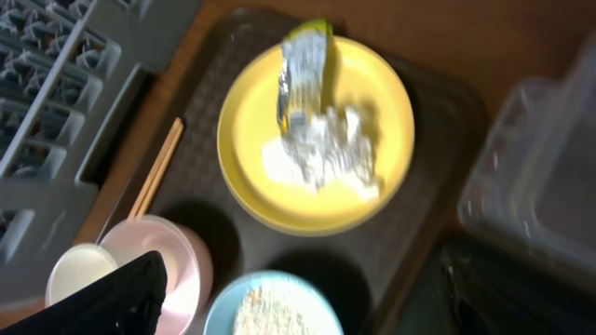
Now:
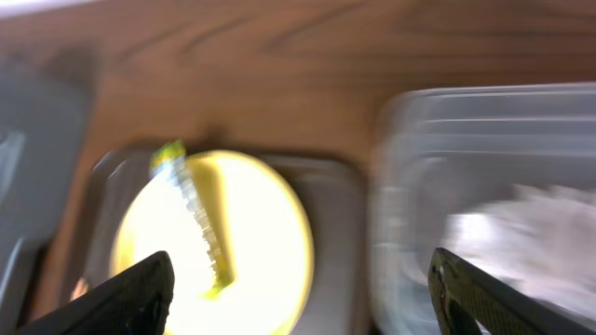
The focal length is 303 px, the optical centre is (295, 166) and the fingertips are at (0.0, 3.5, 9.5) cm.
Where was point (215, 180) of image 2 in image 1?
[340, 64]
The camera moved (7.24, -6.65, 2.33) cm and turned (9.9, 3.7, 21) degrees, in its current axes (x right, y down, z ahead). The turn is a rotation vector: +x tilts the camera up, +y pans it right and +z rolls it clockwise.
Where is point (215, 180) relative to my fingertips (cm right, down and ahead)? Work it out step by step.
Match in image 1: (340, 64)
Lens distortion: small
Corrected for the turn = (340, 64) rotated by (-9.9, -3.7, -21) degrees = (291, 114)
Disparity in x = 291 - 215 = 76 px
Pixels from centre = 291 - 295 = -4 px
Depth = (focal length * move right - pixels from centre * move ahead) / disparity = (303 * 7.24 - (-4) * 2.33) / 76 = (2193.72 - (-9.32)) / 76 = 2203.04 / 76 = 29.0 cm
Right of the camera = (x - centre x) * depth / focal length = (215 - 295) * 29.0 / 303 = -7.7 cm
Down from the camera = (y - centre y) * depth / focal length = (180 - 166) * 29.0 / 303 = 1.3 cm
From the fingertips = (right, down, depth) - fingertips = (-7.7, 1.3, 29.0) - (0.0, 3.5, 9.5) = (-7.7, -2.2, 19.5) cm
Between the fingers? no
